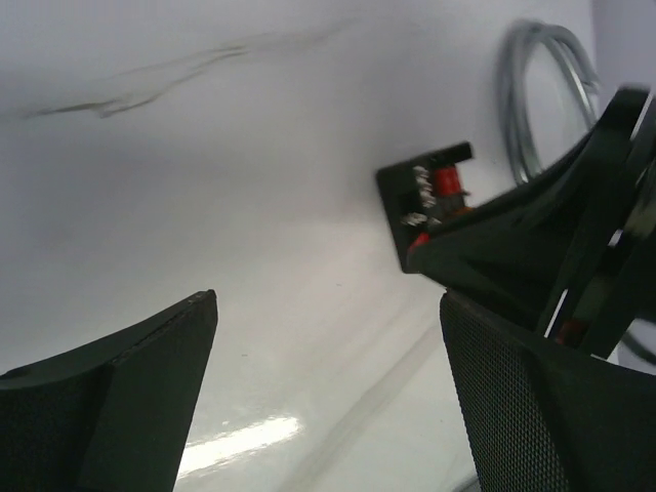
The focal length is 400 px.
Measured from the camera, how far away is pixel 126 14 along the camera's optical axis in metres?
0.195

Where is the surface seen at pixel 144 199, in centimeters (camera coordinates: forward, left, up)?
(19.5, 9.0, 2.4)

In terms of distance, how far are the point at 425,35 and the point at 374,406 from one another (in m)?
0.313

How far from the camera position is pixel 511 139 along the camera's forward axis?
1.417ft

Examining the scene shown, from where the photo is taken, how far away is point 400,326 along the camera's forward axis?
1.003 ft

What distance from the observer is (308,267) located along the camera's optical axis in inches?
10.02

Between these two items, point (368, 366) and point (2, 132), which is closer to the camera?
point (2, 132)

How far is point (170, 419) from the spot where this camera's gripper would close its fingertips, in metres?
0.062

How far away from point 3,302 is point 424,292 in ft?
0.882

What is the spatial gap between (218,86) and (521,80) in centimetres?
34.0

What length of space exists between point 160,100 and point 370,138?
0.496 ft

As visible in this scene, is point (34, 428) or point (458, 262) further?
point (458, 262)

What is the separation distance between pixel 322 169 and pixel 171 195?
10.2 centimetres

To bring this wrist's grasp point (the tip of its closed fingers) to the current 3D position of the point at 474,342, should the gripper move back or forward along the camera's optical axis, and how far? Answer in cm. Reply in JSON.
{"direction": "back", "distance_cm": 4.1}

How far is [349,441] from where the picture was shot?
0.266 meters

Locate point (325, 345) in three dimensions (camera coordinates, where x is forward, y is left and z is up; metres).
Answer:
(0.259, 0.002, -0.063)

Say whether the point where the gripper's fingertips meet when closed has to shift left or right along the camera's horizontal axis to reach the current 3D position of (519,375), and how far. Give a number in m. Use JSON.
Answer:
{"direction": "right", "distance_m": 0.045}

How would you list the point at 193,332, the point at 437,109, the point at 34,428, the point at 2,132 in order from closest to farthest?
the point at 34,428 < the point at 193,332 < the point at 2,132 < the point at 437,109

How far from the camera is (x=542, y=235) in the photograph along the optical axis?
165 millimetres

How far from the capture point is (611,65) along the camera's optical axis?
69.1 centimetres

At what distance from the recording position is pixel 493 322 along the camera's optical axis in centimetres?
10.4

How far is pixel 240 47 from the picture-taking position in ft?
0.768

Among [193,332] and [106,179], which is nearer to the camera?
[193,332]

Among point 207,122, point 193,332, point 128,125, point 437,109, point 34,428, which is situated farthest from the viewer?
point 437,109

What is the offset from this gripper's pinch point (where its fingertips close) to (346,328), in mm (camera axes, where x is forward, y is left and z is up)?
(122, -19, -37)

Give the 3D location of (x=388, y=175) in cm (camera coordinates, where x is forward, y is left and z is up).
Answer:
(28.9, -4.4, 5.2)

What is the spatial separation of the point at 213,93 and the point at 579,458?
0.224 metres
